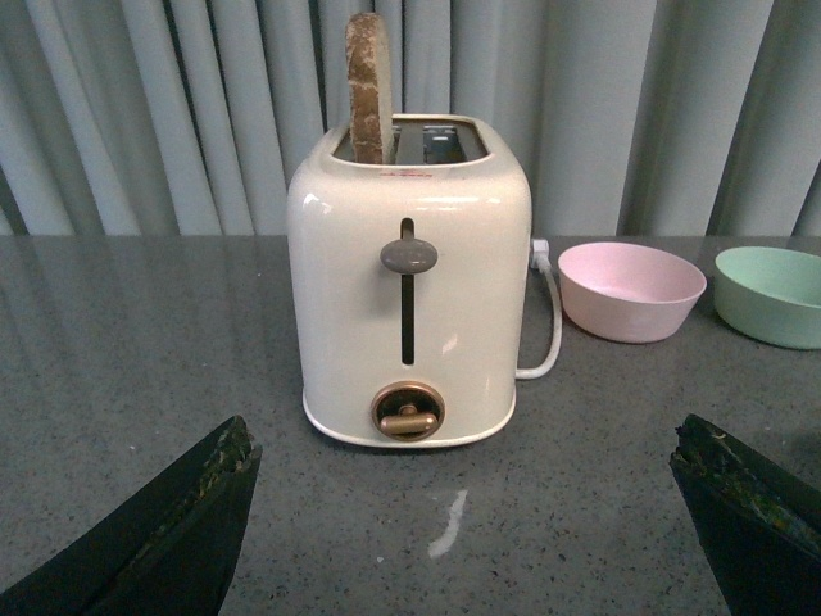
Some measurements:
end effector lateral offset to the toaster ... left 1 centimeter
the toaster depth from viewpoint ... 21 centimeters
